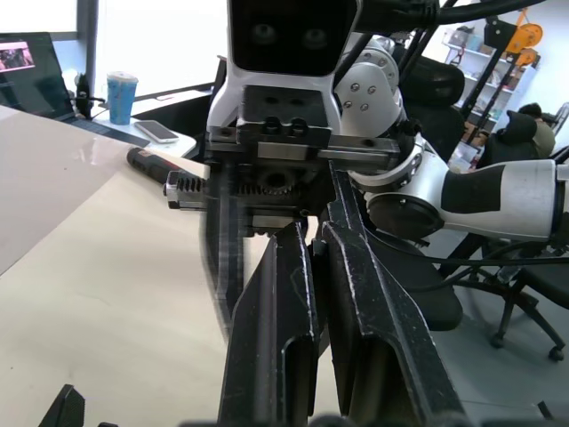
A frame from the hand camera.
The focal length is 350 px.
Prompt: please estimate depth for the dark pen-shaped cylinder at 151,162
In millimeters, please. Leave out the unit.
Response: 565

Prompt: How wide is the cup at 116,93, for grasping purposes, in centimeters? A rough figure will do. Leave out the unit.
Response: 7

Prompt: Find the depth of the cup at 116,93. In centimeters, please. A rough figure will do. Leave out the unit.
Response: 98

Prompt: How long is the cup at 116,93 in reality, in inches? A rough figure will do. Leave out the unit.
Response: 6

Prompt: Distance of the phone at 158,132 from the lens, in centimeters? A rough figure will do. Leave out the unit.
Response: 102

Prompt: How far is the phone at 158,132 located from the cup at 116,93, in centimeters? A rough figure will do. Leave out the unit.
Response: 15

